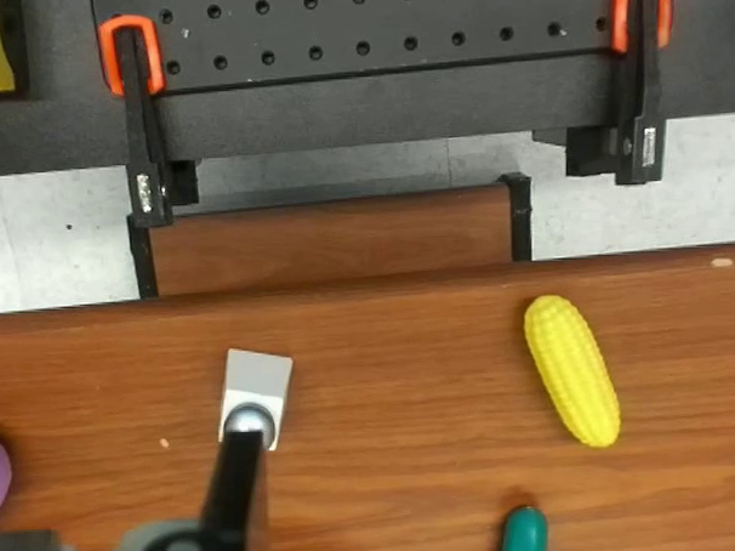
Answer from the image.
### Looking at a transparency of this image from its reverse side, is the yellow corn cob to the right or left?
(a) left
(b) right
(a) left

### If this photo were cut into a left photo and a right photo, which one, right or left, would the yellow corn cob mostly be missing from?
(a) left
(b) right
(a) left

